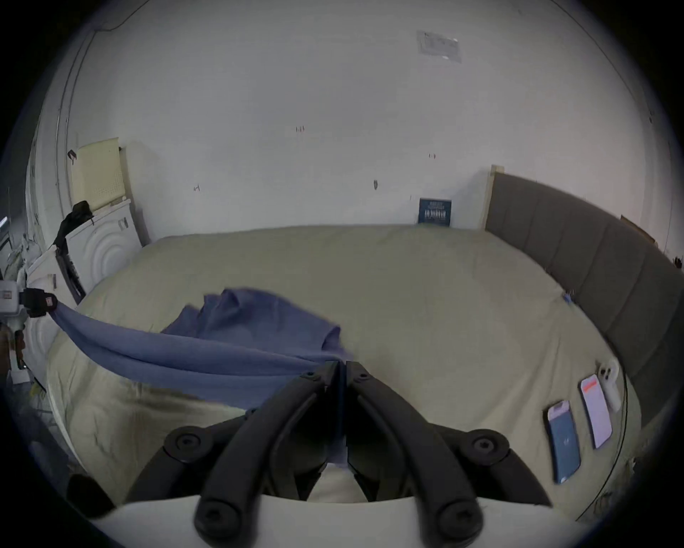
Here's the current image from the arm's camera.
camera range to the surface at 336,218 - 38.3 in
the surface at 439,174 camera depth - 32.7 in
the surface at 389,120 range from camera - 28.1 in
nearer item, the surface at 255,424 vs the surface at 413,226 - the surface at 255,424
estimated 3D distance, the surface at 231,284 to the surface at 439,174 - 38.8 in
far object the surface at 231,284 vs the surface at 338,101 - the surface at 338,101
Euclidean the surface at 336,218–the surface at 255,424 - 38.5 in
